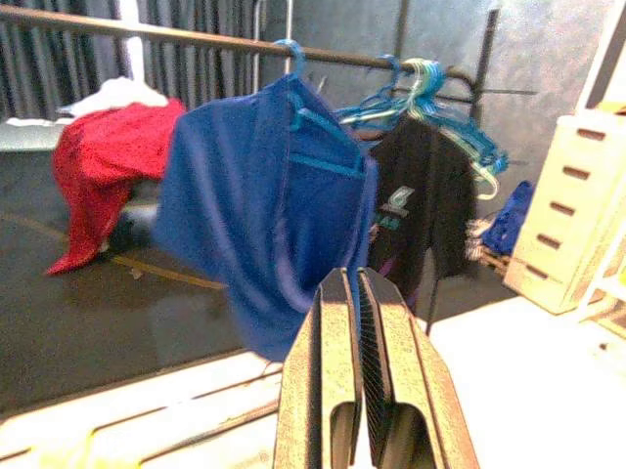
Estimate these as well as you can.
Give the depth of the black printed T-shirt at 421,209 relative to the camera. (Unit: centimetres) 70.5
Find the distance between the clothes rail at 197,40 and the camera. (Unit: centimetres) 49.6
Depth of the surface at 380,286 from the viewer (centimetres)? 9.3
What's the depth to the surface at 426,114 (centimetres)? 66.4
